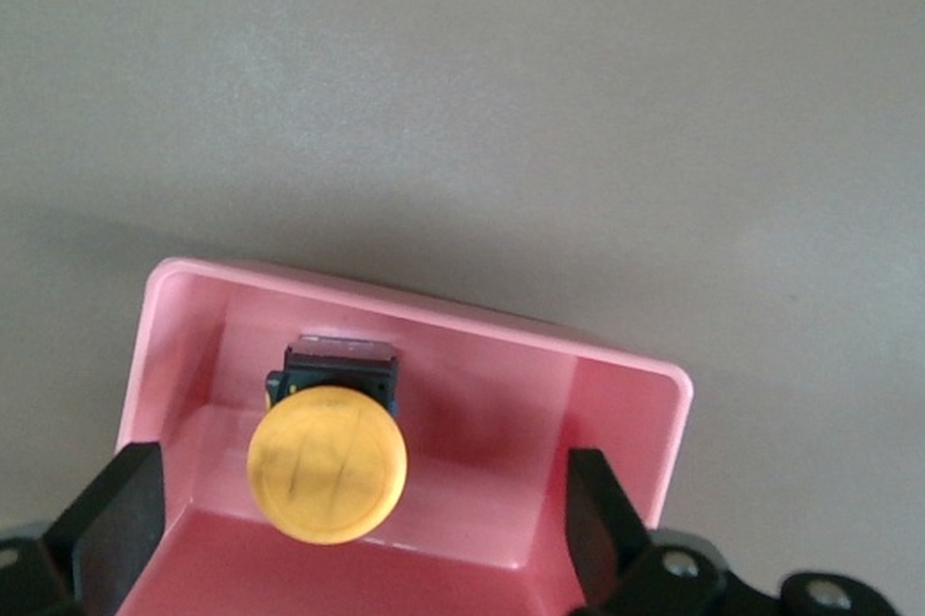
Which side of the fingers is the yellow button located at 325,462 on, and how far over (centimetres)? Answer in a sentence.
Centering the tool tip on the yellow button located at 325,462 calls for a sideways translation of 1.1cm to the left.
